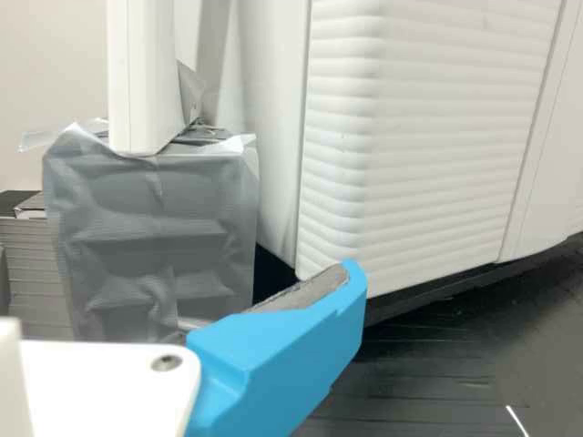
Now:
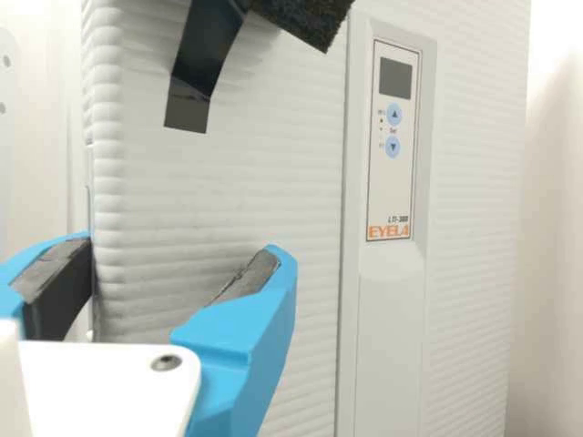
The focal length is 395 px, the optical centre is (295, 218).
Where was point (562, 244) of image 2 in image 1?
out of view
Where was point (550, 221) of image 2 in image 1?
out of view
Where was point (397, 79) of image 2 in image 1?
out of view
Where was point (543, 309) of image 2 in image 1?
out of view
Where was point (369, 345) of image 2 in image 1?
out of view
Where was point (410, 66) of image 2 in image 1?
out of view
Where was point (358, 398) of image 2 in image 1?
out of view
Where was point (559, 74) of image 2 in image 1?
out of view
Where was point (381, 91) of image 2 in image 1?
out of view
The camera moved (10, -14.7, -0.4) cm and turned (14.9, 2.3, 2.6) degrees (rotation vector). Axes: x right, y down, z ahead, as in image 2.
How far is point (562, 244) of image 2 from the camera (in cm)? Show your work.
Match in image 1: out of view, so can't triangulate
Depth by eye ≈ 31.2 cm
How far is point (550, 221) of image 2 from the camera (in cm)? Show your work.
Match in image 1: out of view, so can't triangulate
Depth by eye ≈ 31.8 cm
